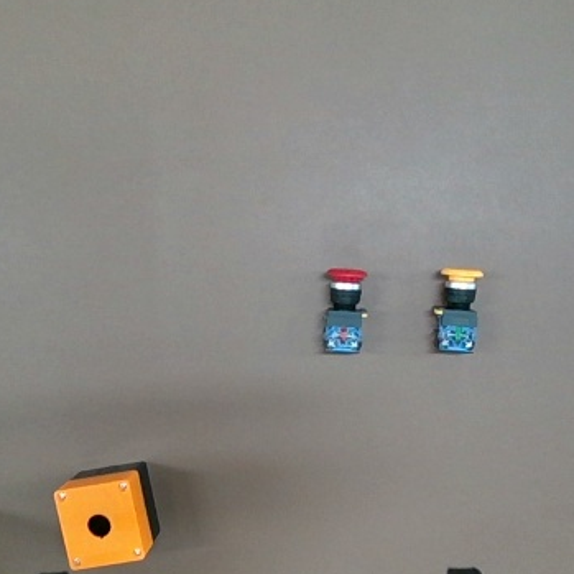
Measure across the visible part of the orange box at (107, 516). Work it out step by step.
True span ≈ 8.5 cm
Endpoints: (62, 524), (154, 508)
Apparent span = sqrt((154 - 62)^2 + (524 - 508)^2) = 93 px
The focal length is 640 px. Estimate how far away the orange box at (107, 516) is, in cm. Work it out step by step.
Depth = focal length * true span / apparent span = 640 * 8.5 / 93 = 58.5 cm
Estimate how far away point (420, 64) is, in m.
0.586
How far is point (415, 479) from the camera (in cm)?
63.6
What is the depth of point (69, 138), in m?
0.604
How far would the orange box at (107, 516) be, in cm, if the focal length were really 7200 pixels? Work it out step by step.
Depth = focal length * true span / apparent span = 7200 * 8.5 / 93 = 658.1 cm
